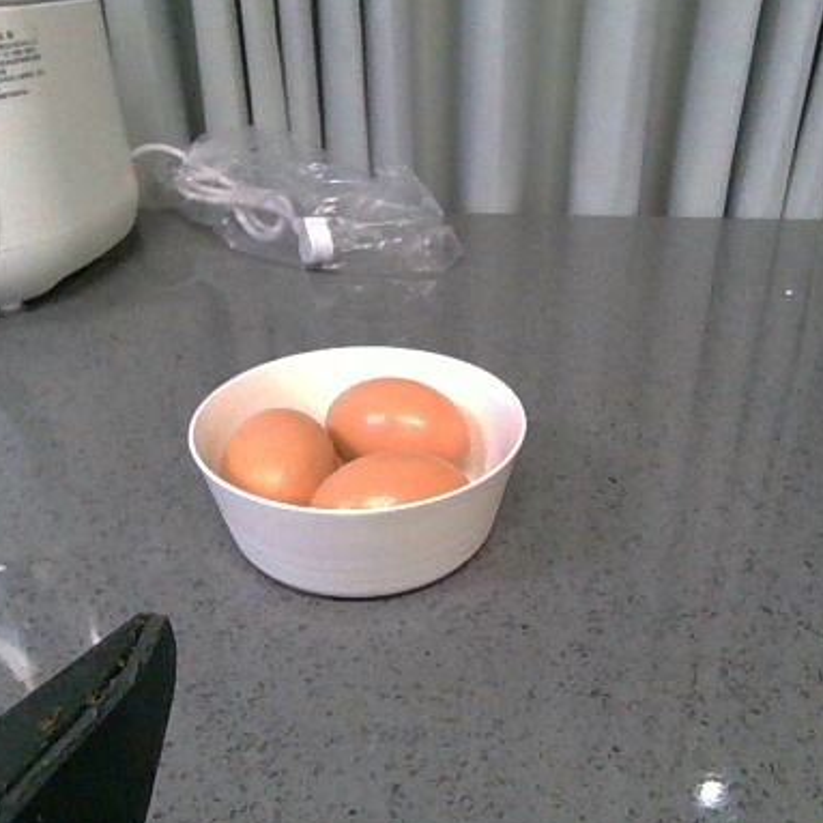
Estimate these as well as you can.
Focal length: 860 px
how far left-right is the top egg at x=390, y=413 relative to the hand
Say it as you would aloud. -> left: one inch
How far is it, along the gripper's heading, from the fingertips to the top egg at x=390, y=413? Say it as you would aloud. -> eight inches
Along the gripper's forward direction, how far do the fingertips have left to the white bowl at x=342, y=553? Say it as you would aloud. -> six inches
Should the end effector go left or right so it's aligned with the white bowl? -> left
